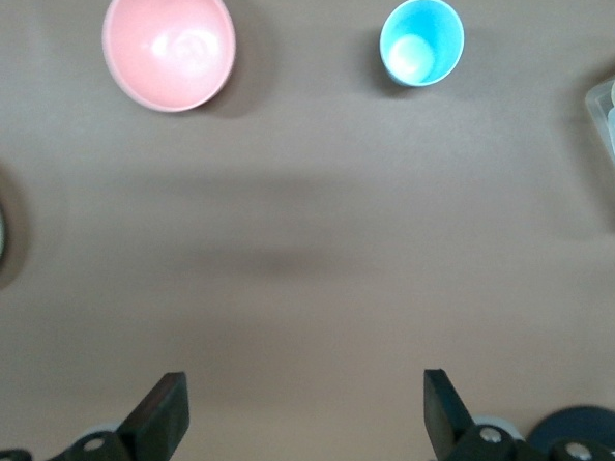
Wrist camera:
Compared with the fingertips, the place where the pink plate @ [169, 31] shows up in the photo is higher.
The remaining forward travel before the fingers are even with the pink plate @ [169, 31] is 32.3 cm.
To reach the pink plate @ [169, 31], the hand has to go left.
